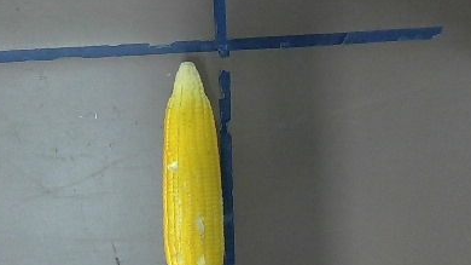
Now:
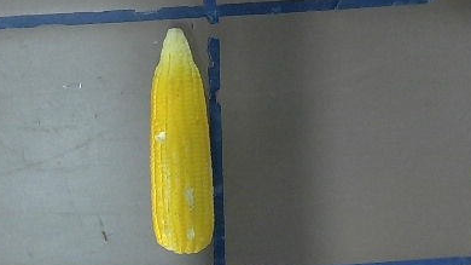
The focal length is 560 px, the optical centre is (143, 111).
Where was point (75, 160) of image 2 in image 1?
[90, 187]
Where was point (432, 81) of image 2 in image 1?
[439, 114]
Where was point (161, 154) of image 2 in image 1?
[173, 183]
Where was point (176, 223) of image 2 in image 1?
[187, 251]
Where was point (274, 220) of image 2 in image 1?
[284, 249]
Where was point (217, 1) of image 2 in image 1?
[228, 36]
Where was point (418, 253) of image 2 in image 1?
out of view
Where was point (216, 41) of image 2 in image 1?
[227, 74]
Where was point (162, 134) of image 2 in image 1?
[174, 164]
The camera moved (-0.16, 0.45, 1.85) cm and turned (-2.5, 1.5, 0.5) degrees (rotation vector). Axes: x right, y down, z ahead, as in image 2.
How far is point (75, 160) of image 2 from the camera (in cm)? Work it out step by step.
Match in image 1: (90, 187)
Lens distortion: small
Corrected for the turn = (90, 187) rotated by (2.5, -1.5, -0.5) degrees = (76, 163)
Shift in y = 163 − 160 = 3 px, too small to triangulate
Depth ≈ 48.7 cm
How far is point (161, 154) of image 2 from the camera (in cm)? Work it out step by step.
Match in image 1: (173, 183)
Lens distortion: small
Corrected for the turn = (173, 183) rotated by (2.5, -1.5, -0.5) degrees = (159, 158)
Shift in y = 158 − 154 = 4 px, too small to triangulate
Depth ≈ 43.9 cm
